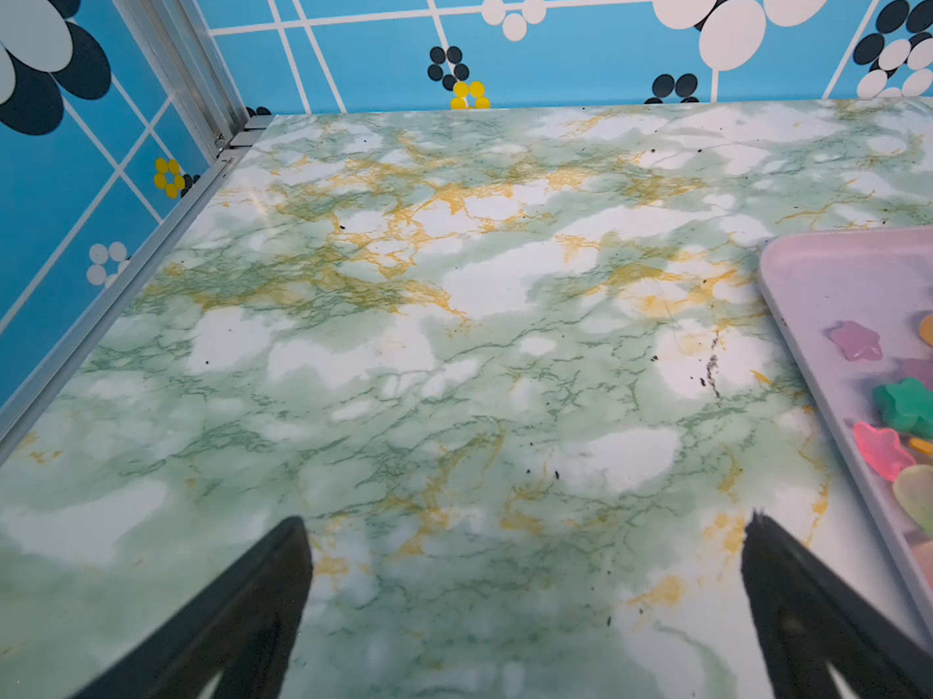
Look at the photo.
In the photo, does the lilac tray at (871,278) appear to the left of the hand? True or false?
False

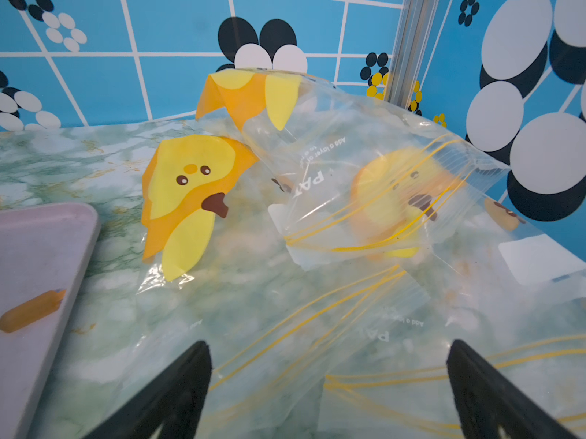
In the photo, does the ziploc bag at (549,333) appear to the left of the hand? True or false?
False

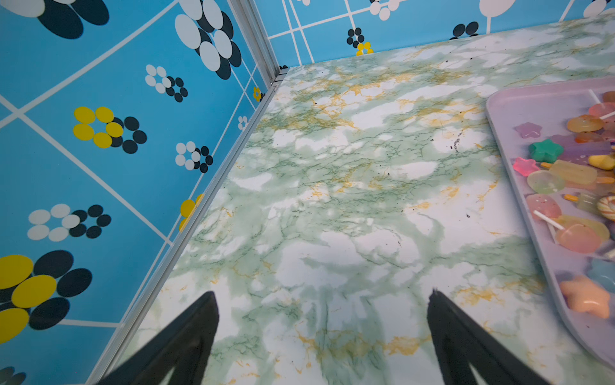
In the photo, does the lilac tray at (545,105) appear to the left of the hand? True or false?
False

